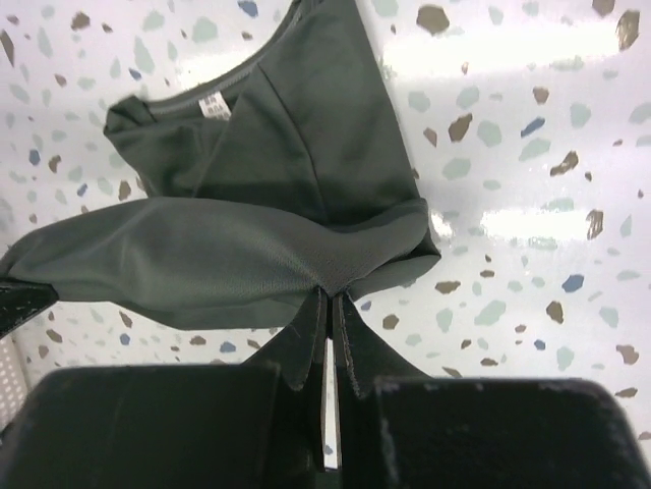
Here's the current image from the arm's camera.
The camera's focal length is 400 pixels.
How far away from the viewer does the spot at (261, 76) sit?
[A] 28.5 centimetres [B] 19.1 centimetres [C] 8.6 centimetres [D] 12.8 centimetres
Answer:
A
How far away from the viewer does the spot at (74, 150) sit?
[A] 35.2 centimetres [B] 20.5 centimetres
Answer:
A
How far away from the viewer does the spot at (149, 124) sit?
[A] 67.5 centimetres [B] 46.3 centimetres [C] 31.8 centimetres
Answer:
C
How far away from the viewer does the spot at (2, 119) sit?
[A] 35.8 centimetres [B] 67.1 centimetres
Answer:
A
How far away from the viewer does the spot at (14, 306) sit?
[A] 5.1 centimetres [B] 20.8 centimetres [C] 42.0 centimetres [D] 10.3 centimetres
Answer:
B
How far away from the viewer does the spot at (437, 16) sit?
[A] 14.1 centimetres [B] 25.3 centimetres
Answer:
B
